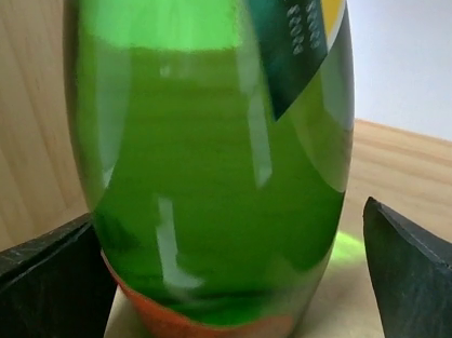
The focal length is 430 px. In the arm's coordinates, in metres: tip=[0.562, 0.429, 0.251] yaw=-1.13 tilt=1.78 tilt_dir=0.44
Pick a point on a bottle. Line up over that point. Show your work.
Bottle: pixel (209, 46)
Spot straight below the gripper: (245, 245)
Offset right in the picture ≈ -0.003 m
Offset up in the picture ≈ -0.037 m, ignoring height (the point only appears above the landing spot because of the viewpoint)
Picture right, in the arm's axes = (cos(yaw), sin(yaw)) = (cos(-1.13), sin(-1.13)) = (0.427, -0.904)
Picture up, in the arm's axes = (-sin(yaw), cos(yaw)) = (0.904, 0.427)
Move = offset right × picture right + offset up × picture up = -0.003 × (0.427, -0.904) + (-0.037) × (0.904, 0.427) = (-0.035, -0.013) m
New position = tip + move = (0.562, 0.429) + (-0.035, -0.013) = (0.527, 0.416) m
Distance to move = √((-0.035)² + (-0.013)²) = 0.037 m
Lined up before the move (within 0.02 m)? 0.037 ≥ 0.02, so no
